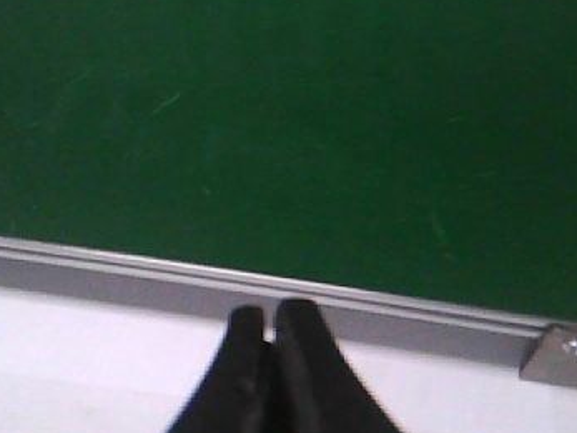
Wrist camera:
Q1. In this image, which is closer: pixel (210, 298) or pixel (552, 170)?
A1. Pretty sure it's pixel (552, 170).

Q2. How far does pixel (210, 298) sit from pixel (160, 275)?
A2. roughly 5.7 cm

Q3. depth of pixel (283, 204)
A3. Estimated at 28.2 cm.

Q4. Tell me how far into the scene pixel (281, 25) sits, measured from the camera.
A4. Looks like 31.0 cm.

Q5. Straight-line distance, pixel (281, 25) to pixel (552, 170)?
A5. ~11.2 cm

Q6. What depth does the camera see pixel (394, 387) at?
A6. The camera is 32.5 cm from pixel (394, 387).

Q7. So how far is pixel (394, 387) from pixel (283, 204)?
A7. I get 9.2 cm.

